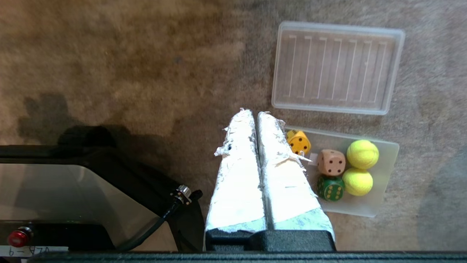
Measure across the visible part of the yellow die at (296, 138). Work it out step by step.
True span ≈ 6.0 cm
Edges: (292, 130), (305, 154)
Apparent span = √((305 - 292)² + (154 - 130)²) = 27 px
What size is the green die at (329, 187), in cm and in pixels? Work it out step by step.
True span ≈ 6.1 cm
Edges: (317, 187), (344, 189)
Apparent span = √((344 - 317)² + (189 - 187)²) = 27 px
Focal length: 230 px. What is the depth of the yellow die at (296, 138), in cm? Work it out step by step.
Depth = focal length · true span / apparent span = 230 · 6.0 / 27 = 51.1 cm
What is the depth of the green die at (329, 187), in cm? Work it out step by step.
Depth = focal length · true span / apparent span = 230 · 6.1 / 27 = 52.0 cm
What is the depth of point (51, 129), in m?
0.58
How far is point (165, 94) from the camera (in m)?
0.55
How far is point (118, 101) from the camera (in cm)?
55.9
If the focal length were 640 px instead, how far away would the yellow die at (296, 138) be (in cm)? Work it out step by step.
Depth = focal length · true span / apparent span = 640 · 6.0 / 27 = 142.2 cm
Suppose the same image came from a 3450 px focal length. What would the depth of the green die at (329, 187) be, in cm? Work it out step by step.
Depth = focal length · true span / apparent span = 3450 · 6.1 / 27 = 779.4 cm
